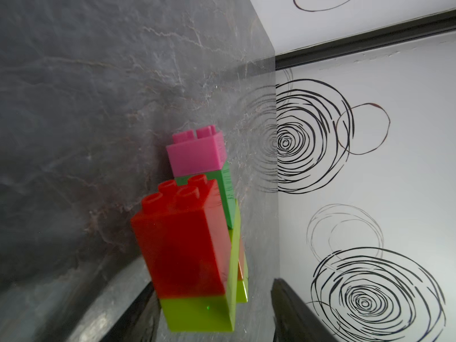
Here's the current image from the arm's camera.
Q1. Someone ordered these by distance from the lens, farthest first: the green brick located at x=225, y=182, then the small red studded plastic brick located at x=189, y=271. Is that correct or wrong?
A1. correct

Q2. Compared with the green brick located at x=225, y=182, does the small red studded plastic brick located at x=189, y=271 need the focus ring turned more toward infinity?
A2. no

